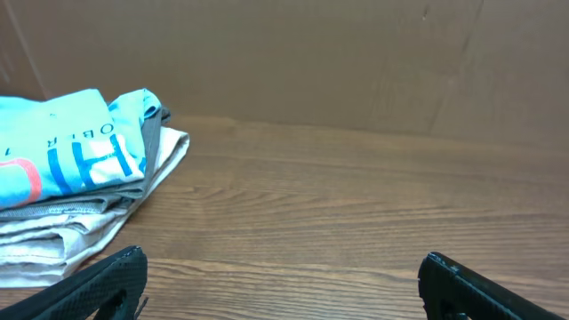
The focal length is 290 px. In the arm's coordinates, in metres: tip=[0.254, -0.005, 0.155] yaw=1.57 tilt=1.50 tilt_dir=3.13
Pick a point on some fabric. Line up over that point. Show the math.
Fabric: pixel (48, 244)
Going straight down, the gripper lands: below the image
Error right in the image ≈ -0.195 m
Error up in the image ≈ 0.119 m
Image right, in the arm's axes = (cos(yaw), sin(yaw)) = (cos(1.57), sin(1.57)) = (0.001, 1.000)
Image up, in the arm's axes = (-sin(yaw), cos(yaw)) = (-1.000, 0.001)
Move = error right × image right + error up × image up = -0.195 × (0.001, 1.000) + 0.119 × (-1.000, 0.001) = (-0.119, -0.195) m
Target = tip + move = (0.254, -0.005) + (-0.119, -0.195) = (0.135, -0.200) m
Distance to move = √((-0.119)² + (-0.195)²) = 0.228 m
Lined up to begin with (within 0.02 m)? 0.228 ≥ 0.02, so no
